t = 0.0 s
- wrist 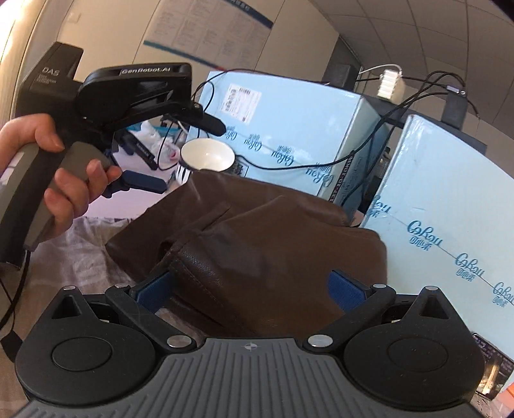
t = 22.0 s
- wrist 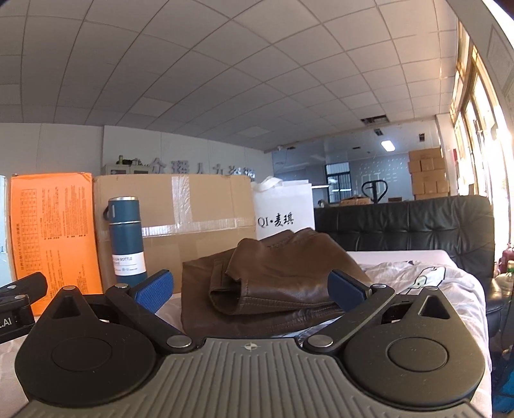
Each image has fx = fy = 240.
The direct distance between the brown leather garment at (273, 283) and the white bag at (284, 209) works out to 49 cm.
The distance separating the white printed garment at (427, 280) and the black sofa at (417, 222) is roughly 122 cm.
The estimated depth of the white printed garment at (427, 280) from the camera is 29 cm.
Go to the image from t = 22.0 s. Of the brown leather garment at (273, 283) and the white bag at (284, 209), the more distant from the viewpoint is the white bag.
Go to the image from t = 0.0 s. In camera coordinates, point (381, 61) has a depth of 259 cm.
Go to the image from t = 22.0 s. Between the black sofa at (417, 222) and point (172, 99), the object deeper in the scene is point (172, 99).
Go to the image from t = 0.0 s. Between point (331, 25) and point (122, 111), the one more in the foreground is point (122, 111).
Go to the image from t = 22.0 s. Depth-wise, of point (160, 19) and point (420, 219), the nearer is point (420, 219).
